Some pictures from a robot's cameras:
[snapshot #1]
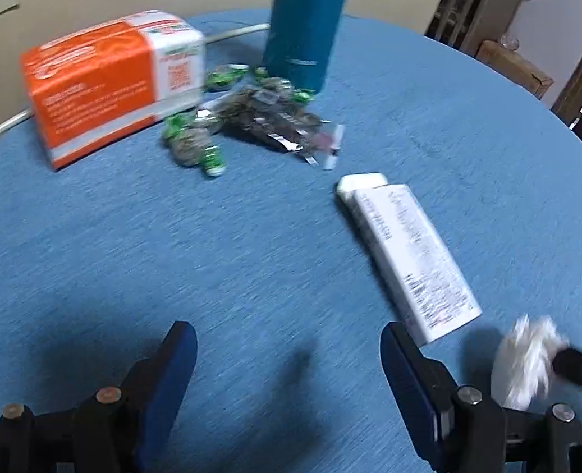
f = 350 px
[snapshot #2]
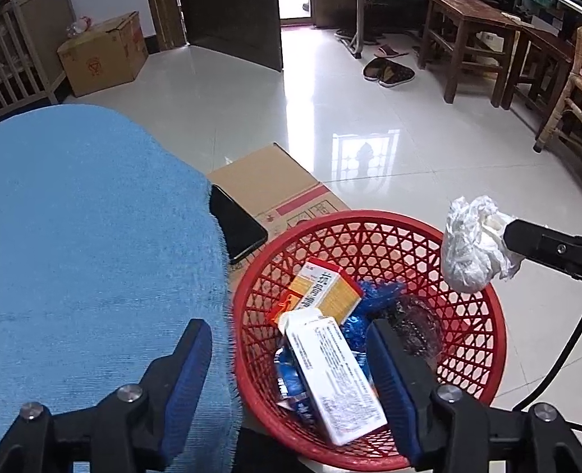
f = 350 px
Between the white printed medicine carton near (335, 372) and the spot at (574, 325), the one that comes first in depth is the white printed medicine carton near (335, 372).
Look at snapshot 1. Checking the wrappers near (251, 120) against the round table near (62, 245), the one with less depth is the round table.
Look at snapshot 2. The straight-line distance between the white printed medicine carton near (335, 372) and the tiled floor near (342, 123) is 51 inches.
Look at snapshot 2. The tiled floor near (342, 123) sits 55 inches from the camera.
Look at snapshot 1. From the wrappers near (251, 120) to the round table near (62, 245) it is 6 inches.
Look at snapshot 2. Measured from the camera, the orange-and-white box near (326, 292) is 12 inches away.
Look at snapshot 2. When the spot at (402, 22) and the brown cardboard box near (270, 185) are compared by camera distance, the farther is the spot at (402, 22).
